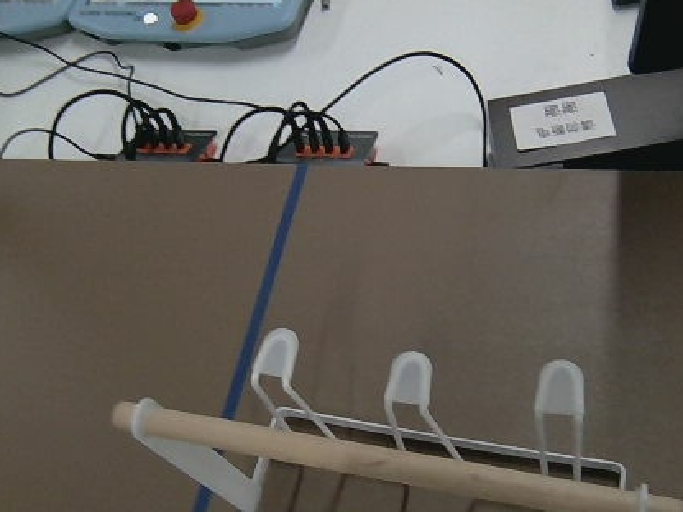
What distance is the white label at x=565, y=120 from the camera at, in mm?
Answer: About 643 mm
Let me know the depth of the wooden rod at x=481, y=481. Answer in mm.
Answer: About 303 mm
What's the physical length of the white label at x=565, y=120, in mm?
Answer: About 80 mm
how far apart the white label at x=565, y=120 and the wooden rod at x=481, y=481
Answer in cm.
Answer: About 43.3 cm
